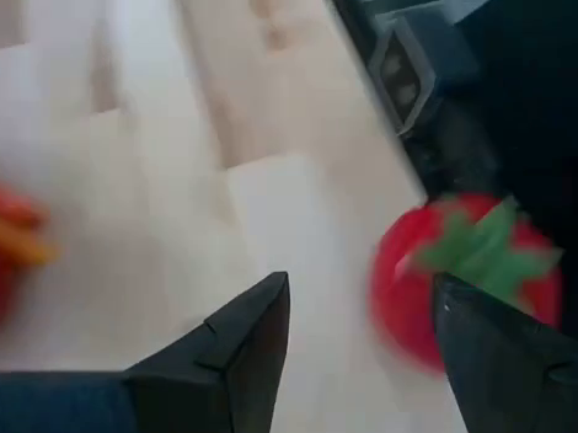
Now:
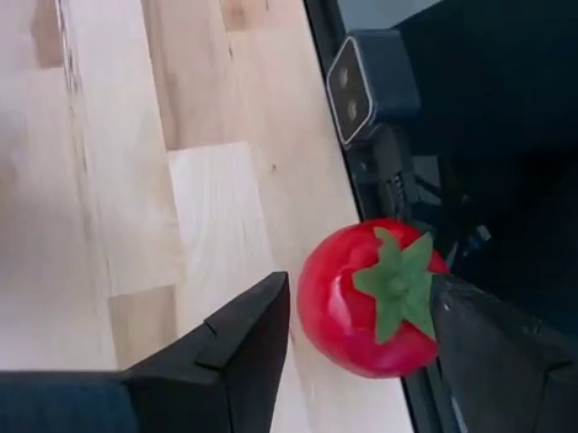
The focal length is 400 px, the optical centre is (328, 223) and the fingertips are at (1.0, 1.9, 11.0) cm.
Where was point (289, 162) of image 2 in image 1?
[345, 163]
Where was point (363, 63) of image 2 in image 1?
[416, 39]
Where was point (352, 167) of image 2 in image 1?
[415, 157]
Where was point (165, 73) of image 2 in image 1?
[214, 98]
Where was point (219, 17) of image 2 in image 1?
[260, 41]
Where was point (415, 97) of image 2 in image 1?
[474, 63]
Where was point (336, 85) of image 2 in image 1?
[386, 76]
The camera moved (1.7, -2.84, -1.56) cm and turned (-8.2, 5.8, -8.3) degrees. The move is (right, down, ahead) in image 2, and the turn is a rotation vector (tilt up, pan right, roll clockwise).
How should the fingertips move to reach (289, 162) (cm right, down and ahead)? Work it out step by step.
Same point in image 1: (345, 163)
Lens distortion: small
With the camera's turn undone = (345, 163) rotated by (8.2, -5.8, 8.3) degrees = (317, 103)
Disparity in y = 103 − 162 = -59 px
Pixels from centre = 103 − 223 = -120 px
Depth = (focal length × move down − pixels from centre × move ahead) ÷ disparity = (400 × (-2.84) − (-120) × (-1.56)) ÷ (-59) = (-1136 − 187.2) ÷ (-59) = -1323.2 ÷ (-59) = 22.4 cm
Right of the camera = (x − centre x) × depth ÷ focal length = (289 − 328) × 22.4 ÷ 400 = -2.2 cm
Down from the camera = (y − centre y) × depth ÷ focal length = (162 − 223) × 22.4 ÷ 400 = -3.4 cm
Offset = (right, down, depth) − fingertips = (-2.2, -3.4, 22.4) − (1.0, 1.9, 11.0) = (-3.2, -5.3, 11.4) cm
Between the fingers? no
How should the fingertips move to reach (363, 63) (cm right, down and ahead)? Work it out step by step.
Same point in image 1: (416, 39)
Lens distortion: small
With the camera's turn undone = (416, 39) rotated by (8.2, -5.8, 8.3) degrees = (411, -18)
Disparity in y = -18 − 63 = -81 px
Pixels from centre = -18 − 223 = -241 px
Depth = (focal length × move down − pixels from centre × move ahead) ÷ disparity = (400 × (-2.84) − (-241) × (-1.56)) ÷ (-81) = (-1136 − 375.96) ÷ (-81) = -1511.96 ÷ (-81) = 18.7 cm
Right of the camera = (x − centre x) × depth ÷ focal length = (363 − 328) × 18.7 ÷ 400 = 1.6 cm
Down from the camera = (y − centre y) × depth ÷ focal length = (63 − 223) × 18.7 ÷ 400 = -7.5 cm
Offset = (right, down, depth) − fingertips = (1.6, -7.5, 18.7) − (1.0, 1.9, 11.0) = (0.6, -9.4, 7.7) cm
Between the fingers? no
